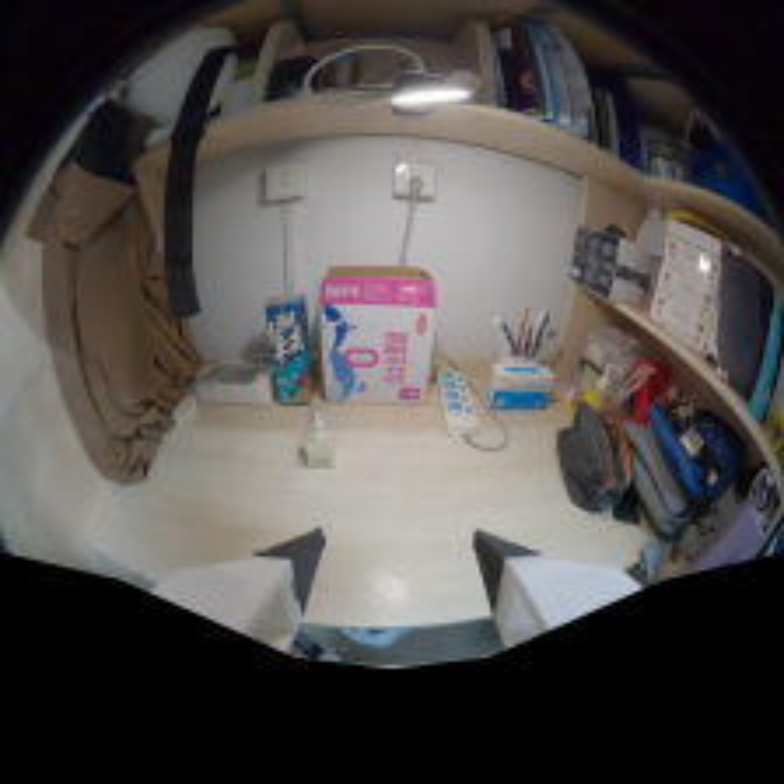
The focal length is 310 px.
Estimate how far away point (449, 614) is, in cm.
30.6
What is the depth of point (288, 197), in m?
0.551
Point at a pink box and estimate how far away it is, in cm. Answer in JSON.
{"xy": [379, 334], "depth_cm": 58.7}
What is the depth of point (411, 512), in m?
0.445
